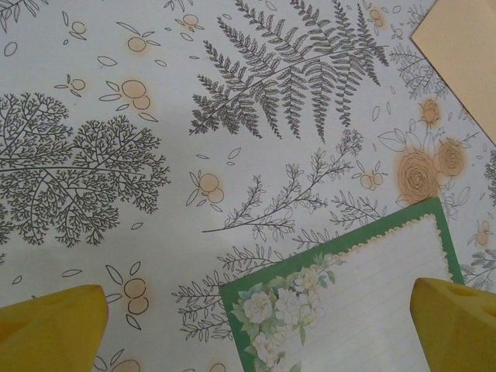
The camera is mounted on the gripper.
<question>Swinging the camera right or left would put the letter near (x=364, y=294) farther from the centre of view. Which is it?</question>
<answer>Left.</answer>
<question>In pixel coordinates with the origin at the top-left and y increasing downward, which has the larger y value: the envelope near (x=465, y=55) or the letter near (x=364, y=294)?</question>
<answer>The letter.</answer>
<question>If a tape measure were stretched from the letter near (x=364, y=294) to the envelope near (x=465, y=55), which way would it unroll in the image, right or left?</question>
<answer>Right.</answer>
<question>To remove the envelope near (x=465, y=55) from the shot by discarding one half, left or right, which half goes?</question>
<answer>Right.</answer>
